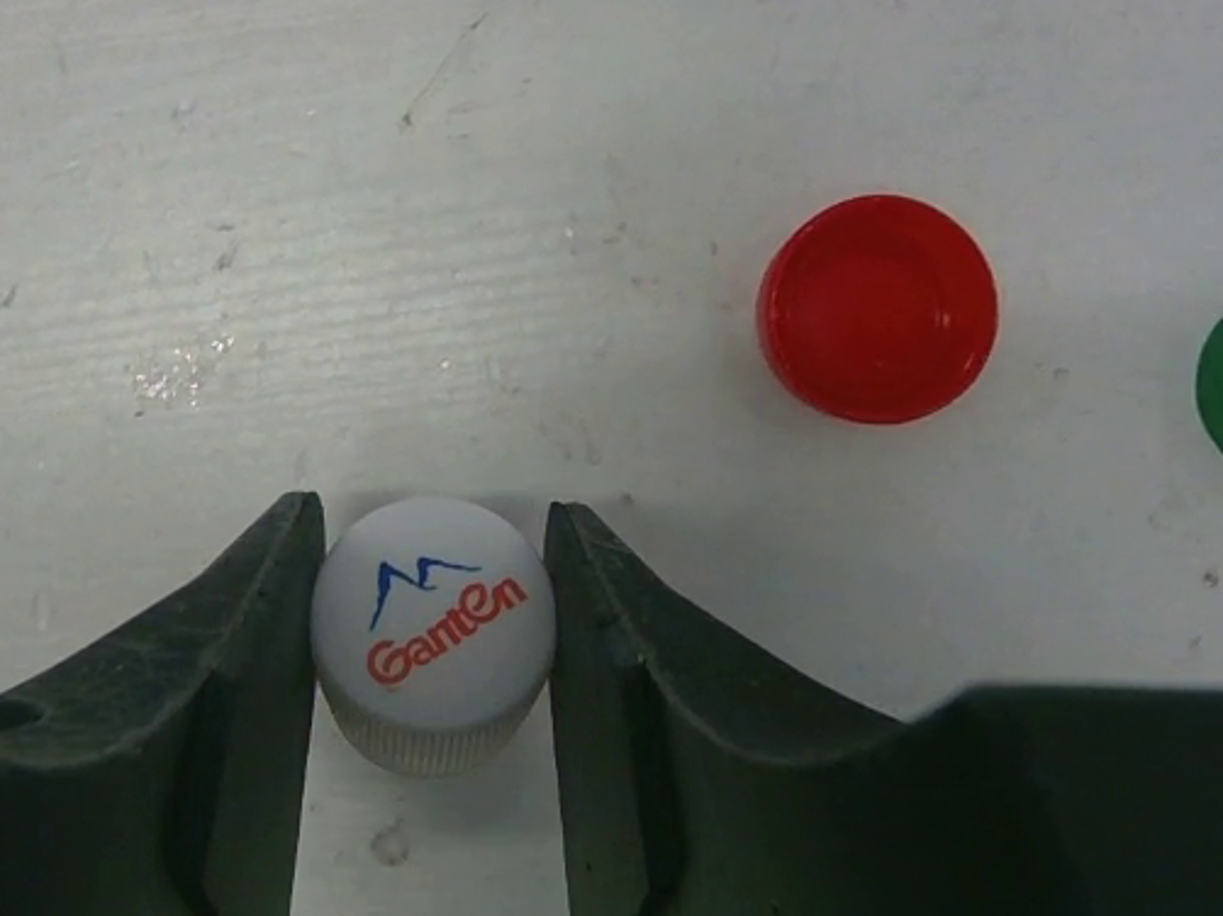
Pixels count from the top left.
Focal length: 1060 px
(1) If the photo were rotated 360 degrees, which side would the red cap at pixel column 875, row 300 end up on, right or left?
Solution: Right
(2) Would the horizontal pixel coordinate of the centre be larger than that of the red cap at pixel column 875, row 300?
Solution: No
